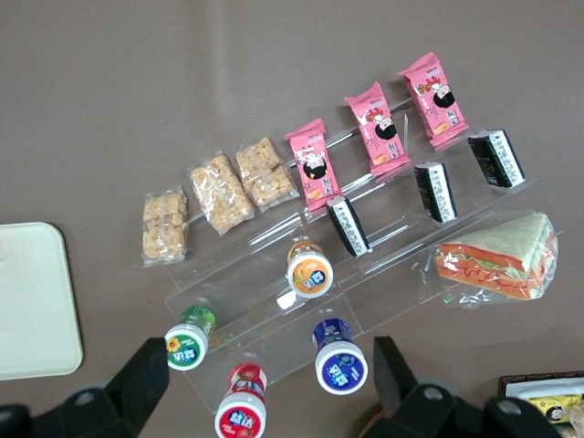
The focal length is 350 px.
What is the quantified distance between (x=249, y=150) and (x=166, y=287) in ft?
0.891

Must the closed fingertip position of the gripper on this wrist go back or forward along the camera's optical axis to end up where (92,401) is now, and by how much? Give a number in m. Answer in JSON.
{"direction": "back", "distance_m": 0.060}

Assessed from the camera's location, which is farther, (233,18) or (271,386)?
(271,386)

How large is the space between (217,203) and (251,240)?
0.086 meters

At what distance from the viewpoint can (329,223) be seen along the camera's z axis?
0.576 metres

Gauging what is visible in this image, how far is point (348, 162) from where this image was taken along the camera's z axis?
1.858ft

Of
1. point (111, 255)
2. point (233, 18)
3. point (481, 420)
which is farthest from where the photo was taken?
point (111, 255)

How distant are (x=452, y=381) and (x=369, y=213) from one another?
34.8 cm

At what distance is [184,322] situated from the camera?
0.450 metres

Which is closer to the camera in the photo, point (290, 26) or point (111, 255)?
point (290, 26)

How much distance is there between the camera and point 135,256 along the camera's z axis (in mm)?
584

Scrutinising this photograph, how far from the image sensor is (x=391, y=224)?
58.3cm

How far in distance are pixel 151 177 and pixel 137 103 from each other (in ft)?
0.382

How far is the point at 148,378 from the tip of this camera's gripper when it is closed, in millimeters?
54

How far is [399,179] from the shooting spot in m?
0.572

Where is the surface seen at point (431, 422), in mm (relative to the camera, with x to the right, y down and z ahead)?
(32, 49, 83)

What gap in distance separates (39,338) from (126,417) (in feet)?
2.104

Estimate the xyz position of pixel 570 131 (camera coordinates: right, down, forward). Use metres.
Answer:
(0.448, -0.143, 0.568)

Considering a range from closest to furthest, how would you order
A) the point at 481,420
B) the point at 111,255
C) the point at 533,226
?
the point at 481,420 → the point at 533,226 → the point at 111,255

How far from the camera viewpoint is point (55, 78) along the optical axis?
540 millimetres

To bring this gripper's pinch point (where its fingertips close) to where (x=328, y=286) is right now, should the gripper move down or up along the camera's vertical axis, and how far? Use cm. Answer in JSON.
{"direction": "down", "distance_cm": 2.9}

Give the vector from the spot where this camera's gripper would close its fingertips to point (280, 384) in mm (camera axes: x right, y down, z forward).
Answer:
(-18, 240, 467)

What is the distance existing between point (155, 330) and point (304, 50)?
1.718 ft

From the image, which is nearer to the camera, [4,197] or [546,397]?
[4,197]

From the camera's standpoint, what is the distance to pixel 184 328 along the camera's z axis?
430mm

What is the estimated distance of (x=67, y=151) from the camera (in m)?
0.556

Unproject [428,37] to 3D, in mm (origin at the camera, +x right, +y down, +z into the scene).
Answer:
(206, -283, 543)
